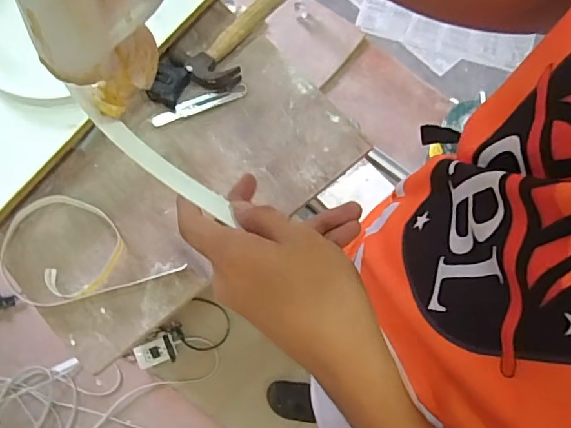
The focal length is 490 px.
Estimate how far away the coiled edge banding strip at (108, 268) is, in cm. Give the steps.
Edges: (24, 303), (186, 262)
Actual size ~ 26.5 cm
Size in the image = sqrt((186 - 24)**2 + (303 - 262)**2) = 167 px
Depth = focal length * actual size / size in the image = 490 * 26.5 / 167 = 77.8 cm
